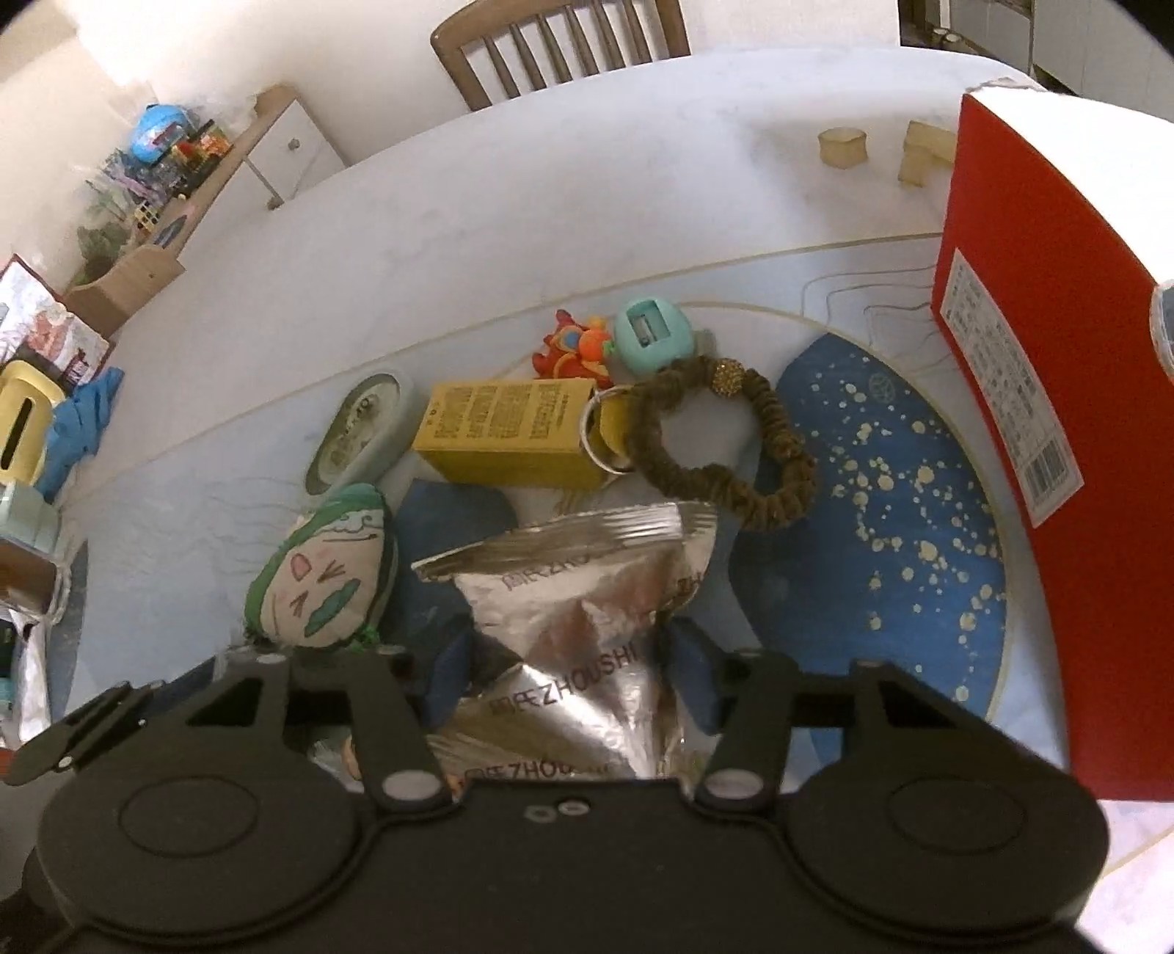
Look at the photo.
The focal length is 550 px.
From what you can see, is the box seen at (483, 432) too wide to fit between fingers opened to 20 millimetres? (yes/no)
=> Yes.
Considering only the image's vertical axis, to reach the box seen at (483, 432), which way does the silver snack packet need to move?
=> up
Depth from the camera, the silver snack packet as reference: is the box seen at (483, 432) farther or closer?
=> farther
